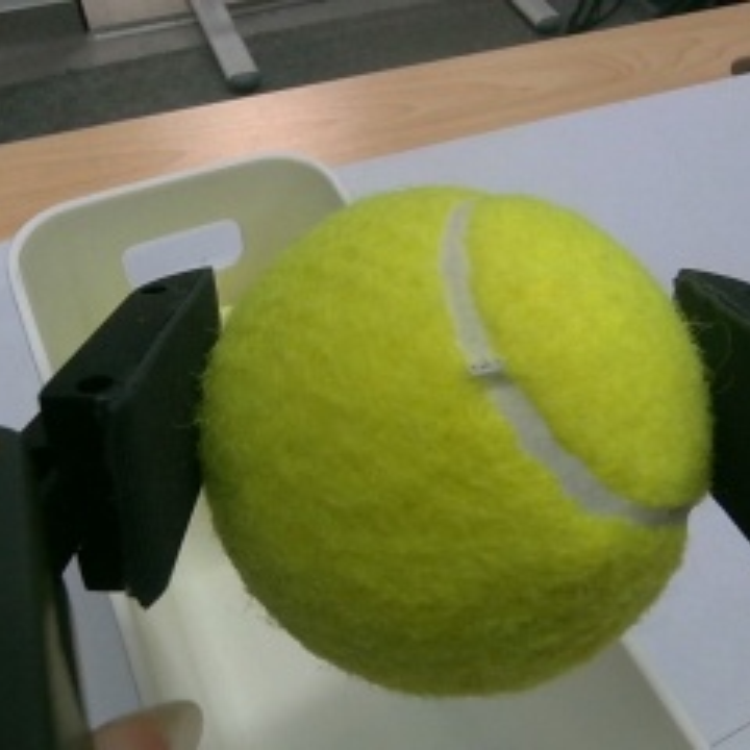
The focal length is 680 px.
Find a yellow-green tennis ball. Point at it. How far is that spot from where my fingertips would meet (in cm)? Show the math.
Where the fingertips would meet: pixel (429, 346), depth: about 10.8 cm
Yellow-green tennis ball: pixel (457, 407), depth: about 7.2 cm
Ahead = object depth - fingertip depth = 7.2 - 10.8 = -3.6 cm
Right of the fingertips: about 0.1 cm
Down from the fingertips: about 0.8 cm
Distance = sqrt(ahead^2 + right^2 + down^2) = sqrt((-3.6)^2 + 0.1^2 + 0.8^2) = 3.7 cm
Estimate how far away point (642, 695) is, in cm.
14.2
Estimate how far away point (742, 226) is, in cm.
35.7
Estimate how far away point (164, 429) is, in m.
0.084
